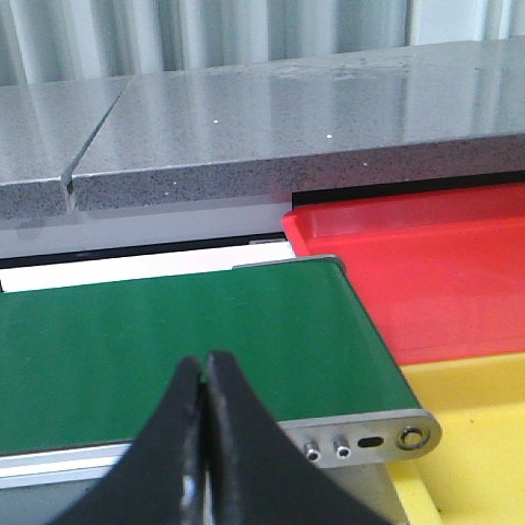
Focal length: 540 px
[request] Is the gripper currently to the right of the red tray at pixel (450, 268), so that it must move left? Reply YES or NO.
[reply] NO
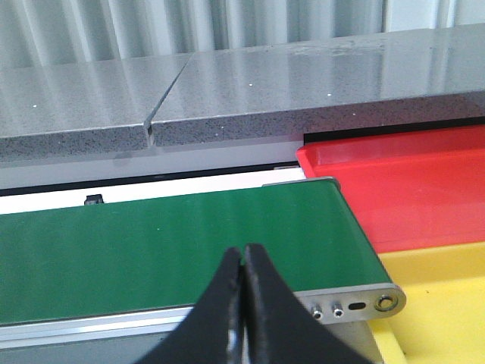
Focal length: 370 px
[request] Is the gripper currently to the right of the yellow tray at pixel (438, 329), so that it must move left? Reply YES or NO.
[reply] NO
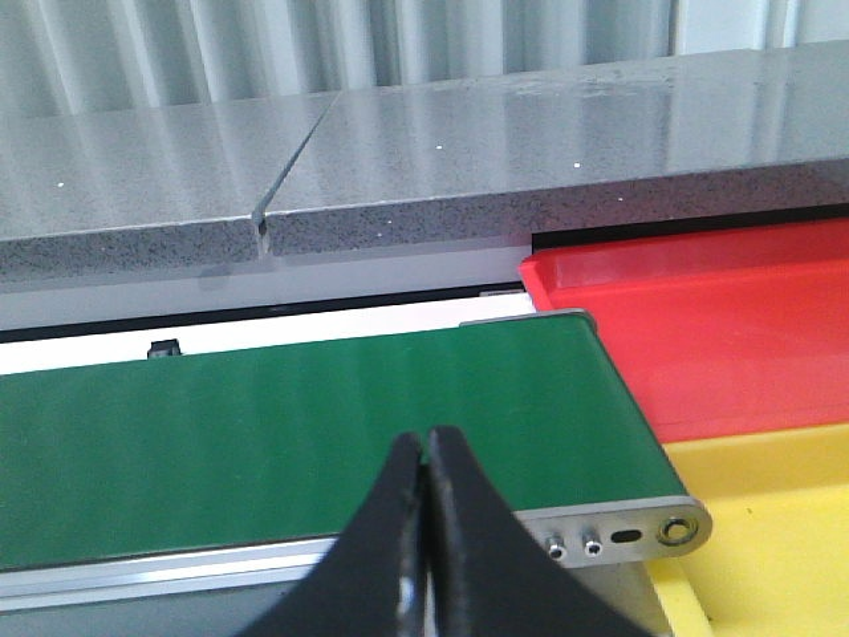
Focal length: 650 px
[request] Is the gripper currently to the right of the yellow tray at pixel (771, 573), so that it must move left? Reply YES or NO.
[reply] NO
